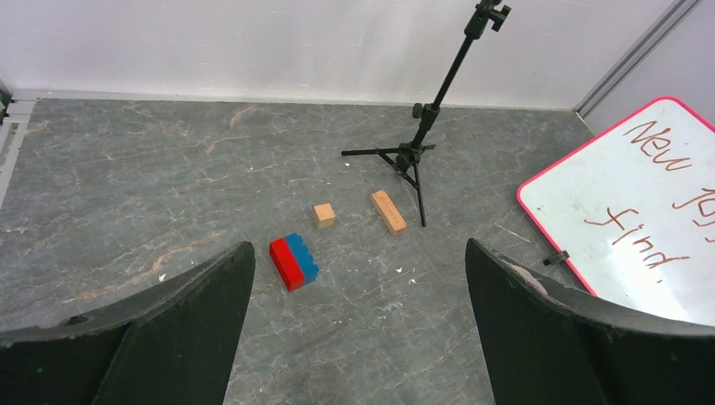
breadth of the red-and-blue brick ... 5 cm
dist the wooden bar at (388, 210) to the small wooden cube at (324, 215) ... 11 cm
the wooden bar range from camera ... 57 cm
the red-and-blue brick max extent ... 7 cm
